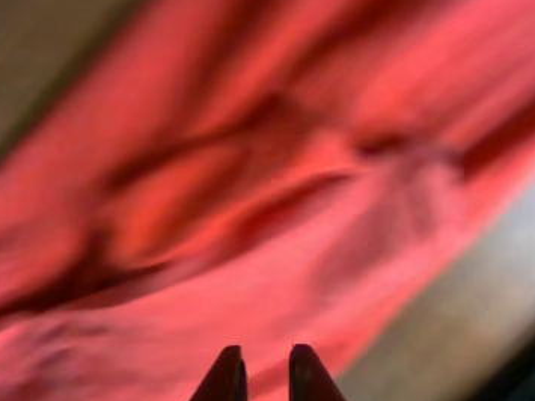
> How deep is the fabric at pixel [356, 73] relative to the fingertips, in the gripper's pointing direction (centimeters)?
About 14.5 cm.
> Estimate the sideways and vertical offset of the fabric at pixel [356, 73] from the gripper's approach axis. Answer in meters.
The gripper should go 0.037 m right and 0.027 m up.
